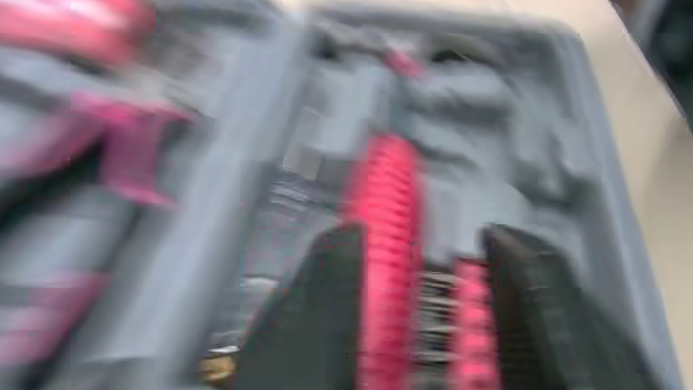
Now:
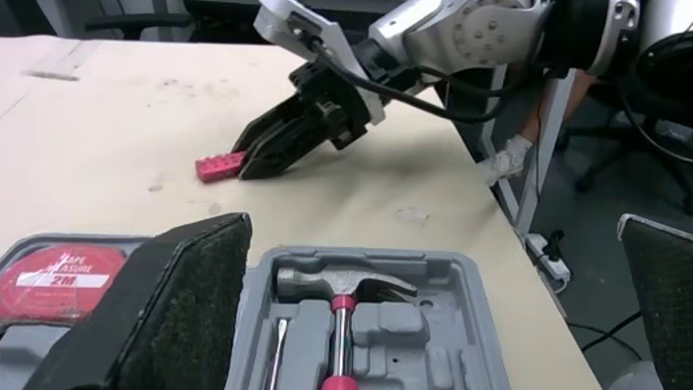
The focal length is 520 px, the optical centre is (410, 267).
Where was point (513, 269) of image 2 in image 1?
[622, 69]
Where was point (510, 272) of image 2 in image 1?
[618, 71]
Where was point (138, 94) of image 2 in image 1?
out of view
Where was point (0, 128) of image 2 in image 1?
out of view
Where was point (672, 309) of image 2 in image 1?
on the gripper
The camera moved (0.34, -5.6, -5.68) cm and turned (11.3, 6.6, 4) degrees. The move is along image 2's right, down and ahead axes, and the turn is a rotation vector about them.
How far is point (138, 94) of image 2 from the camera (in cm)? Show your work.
Same point in image 1: out of view, so can't triangulate
Estimated depth ≈ 49.0 cm
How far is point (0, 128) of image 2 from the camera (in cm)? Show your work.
Same point in image 1: out of view, so can't triangulate
Estimated depth ≈ 41.9 cm
